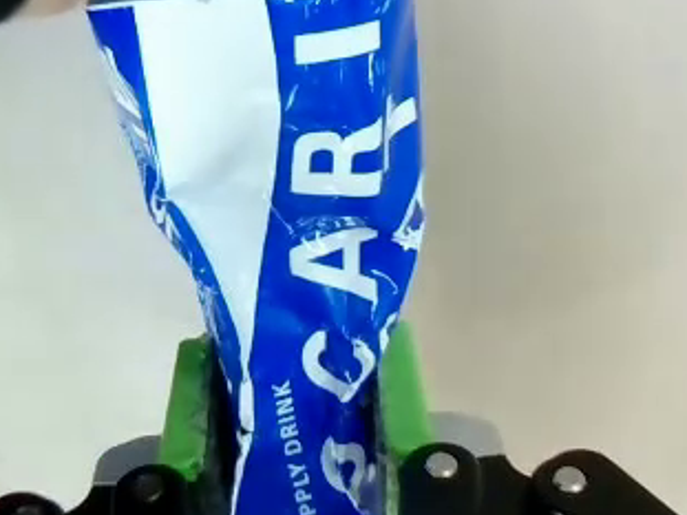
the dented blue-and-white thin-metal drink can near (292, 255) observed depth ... 0.113 m.
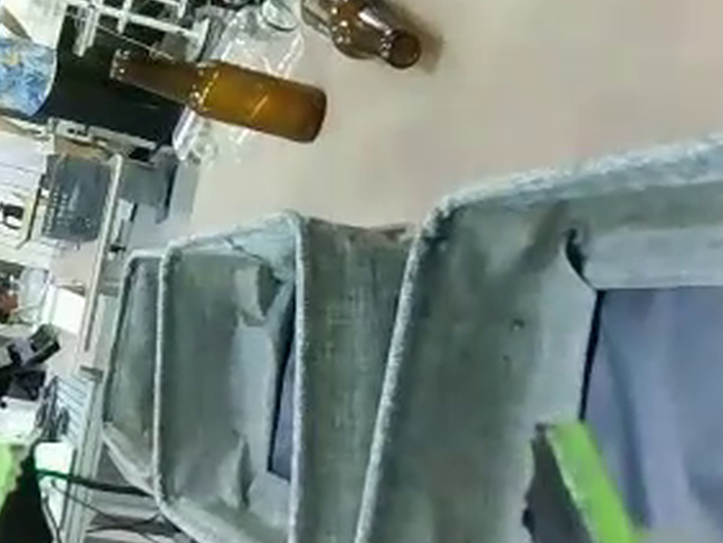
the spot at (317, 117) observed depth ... 0.825 m.
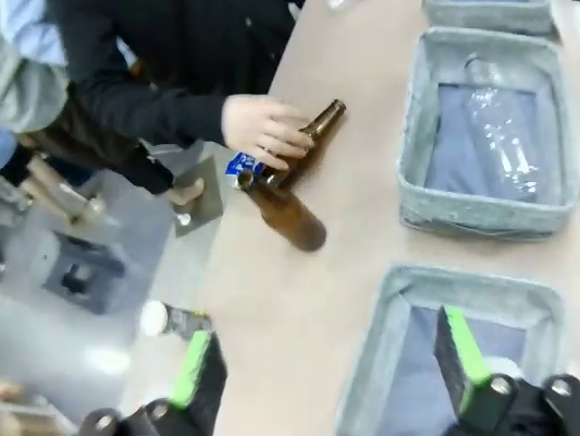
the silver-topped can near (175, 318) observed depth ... 0.538 m.
